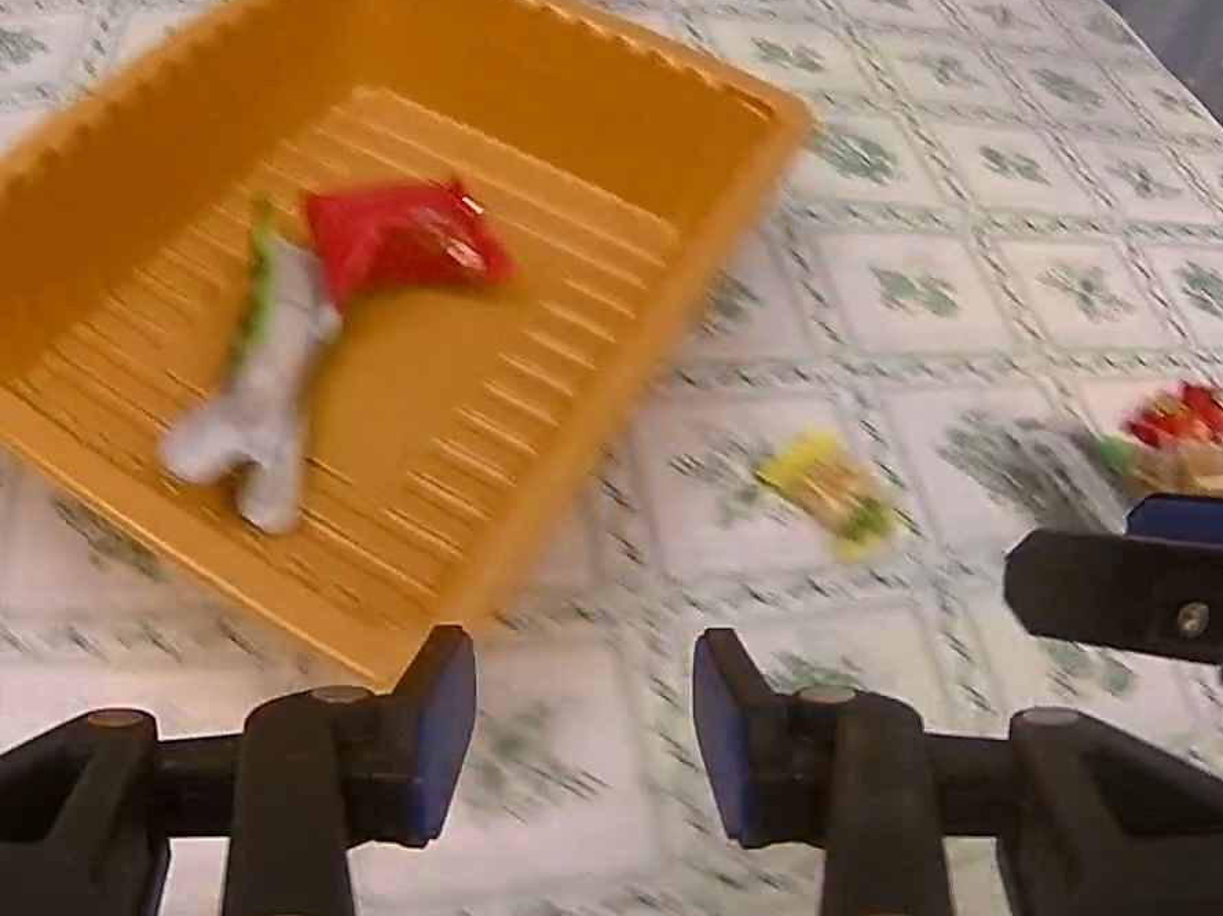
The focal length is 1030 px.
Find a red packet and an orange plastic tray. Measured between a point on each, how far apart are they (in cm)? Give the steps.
Red packet: at (413, 234), depth ≈ 34.1 cm
Orange plastic tray: at (69, 301), depth ≈ 31.8 cm
Offset across the image ≈ 12.0 cm
Depth offset = 34.1 − 31.8 = 2.3 cm
Distance = √(offset across the image² + depth offset²) = √(12.0² + 2.3²) = 12.2 cm
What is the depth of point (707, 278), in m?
0.303
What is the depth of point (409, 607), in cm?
28.6
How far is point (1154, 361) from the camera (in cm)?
42.5
